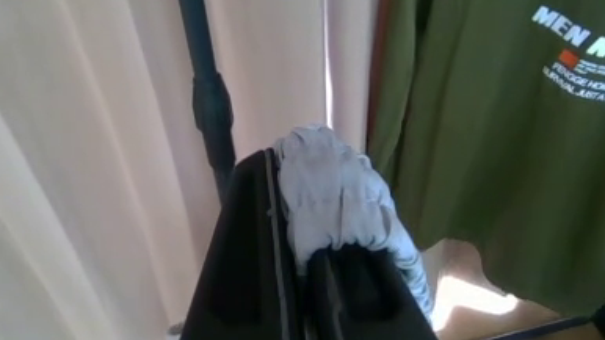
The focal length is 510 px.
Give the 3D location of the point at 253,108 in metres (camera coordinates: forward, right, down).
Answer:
(0.720, -0.073, -0.085)

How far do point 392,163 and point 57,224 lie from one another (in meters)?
0.501

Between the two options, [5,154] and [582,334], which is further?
[582,334]

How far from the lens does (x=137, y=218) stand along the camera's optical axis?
32.00 inches

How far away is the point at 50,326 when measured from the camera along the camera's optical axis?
0.930 m

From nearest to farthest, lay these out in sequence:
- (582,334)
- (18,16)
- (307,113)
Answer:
(18,16), (307,113), (582,334)

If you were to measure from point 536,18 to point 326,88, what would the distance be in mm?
246

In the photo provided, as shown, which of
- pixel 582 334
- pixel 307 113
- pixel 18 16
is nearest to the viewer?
pixel 18 16

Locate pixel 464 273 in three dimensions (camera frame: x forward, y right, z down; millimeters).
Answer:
(1187, 358, 235)

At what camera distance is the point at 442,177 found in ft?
2.348

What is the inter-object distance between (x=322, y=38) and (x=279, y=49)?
5.8cm

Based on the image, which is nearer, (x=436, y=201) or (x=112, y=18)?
(x=112, y=18)

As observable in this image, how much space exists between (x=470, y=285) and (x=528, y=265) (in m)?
0.505

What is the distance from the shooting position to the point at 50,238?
0.729m

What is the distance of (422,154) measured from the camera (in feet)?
2.390

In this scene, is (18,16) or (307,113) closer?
(18,16)

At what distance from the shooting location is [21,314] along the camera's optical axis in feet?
2.850

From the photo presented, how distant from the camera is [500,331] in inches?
46.13

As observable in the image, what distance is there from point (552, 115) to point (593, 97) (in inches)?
1.80

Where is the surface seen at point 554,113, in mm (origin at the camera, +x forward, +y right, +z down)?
(583, 266, -60)

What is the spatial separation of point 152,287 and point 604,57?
0.775m

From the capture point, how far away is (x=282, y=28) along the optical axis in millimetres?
616

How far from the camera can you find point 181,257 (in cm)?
86.2
